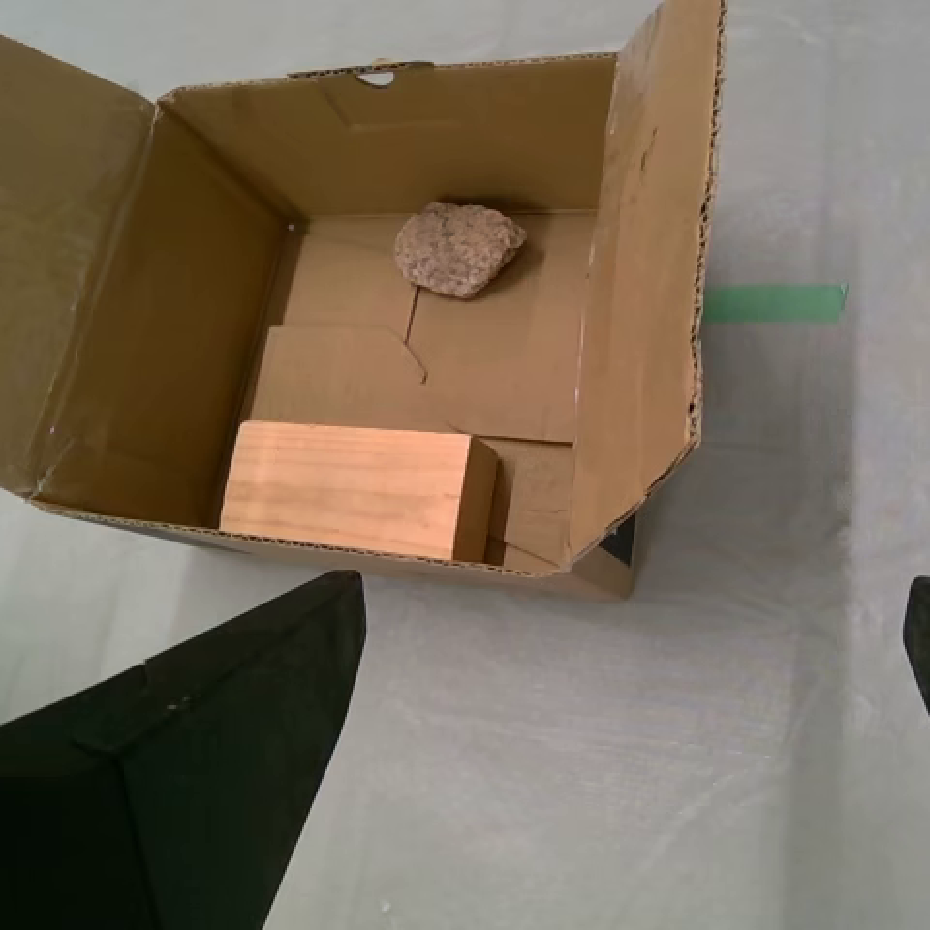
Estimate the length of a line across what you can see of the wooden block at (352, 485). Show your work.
Actual size ≈ 12.6 cm
Edges: (230, 473), (490, 500)
Size in the image = sqrt((490 - 230)^2 + (500 - 473)^2) = 261 px
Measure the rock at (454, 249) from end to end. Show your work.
Actual size ≈ 4.8 cm
Edges: (434, 291), (477, 206)
Size in the image = sqrt((477 - 434)^2 + (291 - 206)^2) = 95 px
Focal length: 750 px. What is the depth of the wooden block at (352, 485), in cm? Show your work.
Depth = focal length * actual size / size in the image = 750 * 12.6 / 261 = 36.2 cm
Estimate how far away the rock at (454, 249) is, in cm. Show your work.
Depth = focal length * actual size / size in the image = 750 * 4.8 / 95 = 37.9 cm
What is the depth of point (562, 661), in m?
0.34
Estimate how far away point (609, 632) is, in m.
0.34
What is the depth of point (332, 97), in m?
0.33
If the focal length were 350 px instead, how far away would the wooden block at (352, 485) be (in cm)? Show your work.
Depth = focal length * actual size / size in the image = 350 * 12.6 / 261 = 16.9 cm
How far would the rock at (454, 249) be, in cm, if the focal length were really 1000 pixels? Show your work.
Depth = focal length * actual size / size in the image = 1000 * 4.8 / 95 = 50.5 cm
